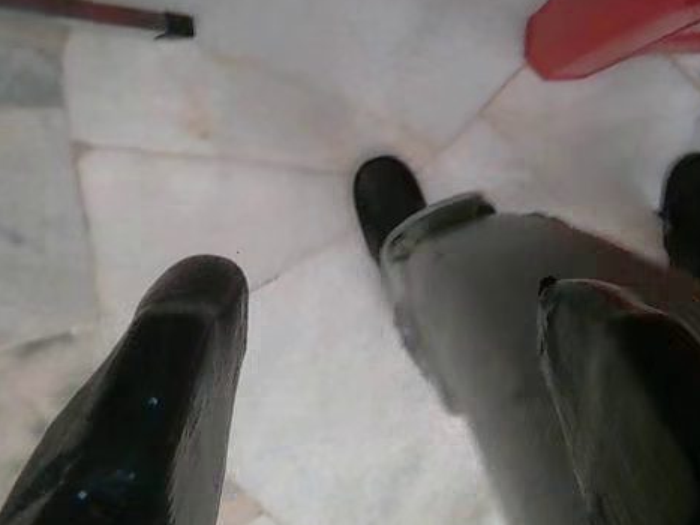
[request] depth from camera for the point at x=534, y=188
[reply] About 0.628 metres
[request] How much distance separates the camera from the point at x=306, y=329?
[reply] About 0.656 metres
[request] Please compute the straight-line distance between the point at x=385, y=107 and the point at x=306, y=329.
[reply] About 0.247 metres
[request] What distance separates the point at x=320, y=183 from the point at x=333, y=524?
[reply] About 0.379 metres
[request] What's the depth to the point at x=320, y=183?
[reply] About 0.629 metres
